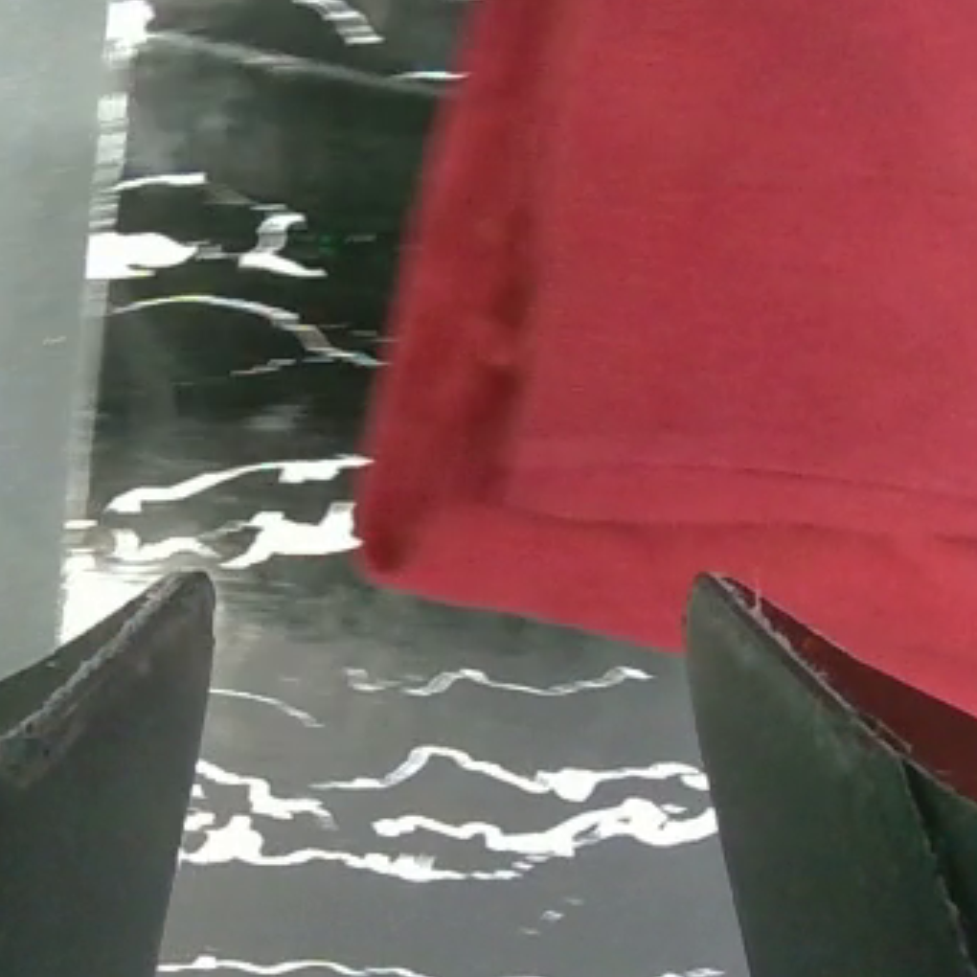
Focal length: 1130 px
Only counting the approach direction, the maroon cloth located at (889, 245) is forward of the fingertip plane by 3 in.
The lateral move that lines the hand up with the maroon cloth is 3 in to the right.
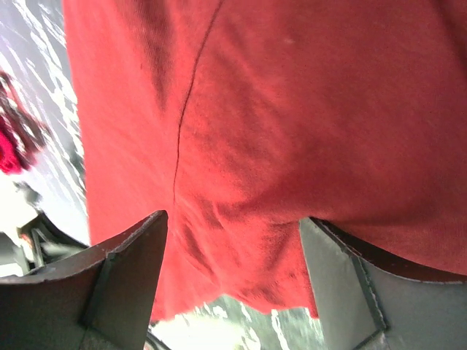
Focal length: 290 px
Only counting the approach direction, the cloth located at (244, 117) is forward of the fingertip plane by 1 in.
